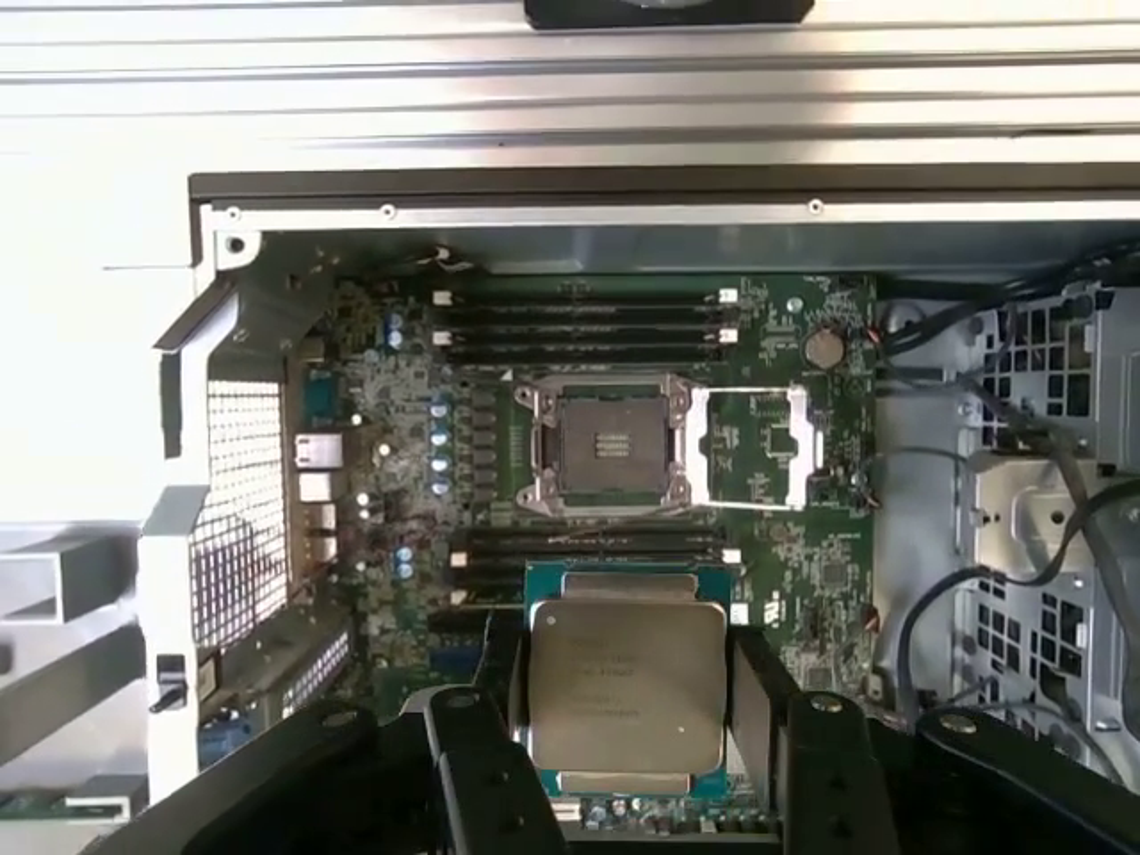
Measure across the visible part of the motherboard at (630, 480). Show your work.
Physical size ~ 27.8 cm
Edges: (350, 484), (865, 478)
Apparent size = sqrt((865 - 350)**2 + (484 - 478)**2) = 515 px
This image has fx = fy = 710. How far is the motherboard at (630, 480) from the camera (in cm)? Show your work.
Distance = focal length * physical size / apparent size = 710 * 27.8 / 515 = 38.3 cm
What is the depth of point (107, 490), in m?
0.404
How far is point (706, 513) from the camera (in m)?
0.382
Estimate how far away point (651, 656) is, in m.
0.154
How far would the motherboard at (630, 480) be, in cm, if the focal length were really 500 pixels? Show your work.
Distance = focal length * physical size / apparent size = 500 * 27.8 / 515 = 27.0 cm
